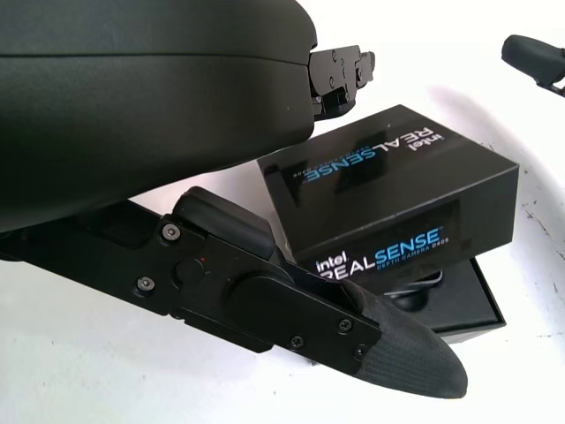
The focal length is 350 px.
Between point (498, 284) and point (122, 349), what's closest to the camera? point (122, 349)
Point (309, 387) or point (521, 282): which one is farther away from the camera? point (521, 282)
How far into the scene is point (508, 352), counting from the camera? 200 mm
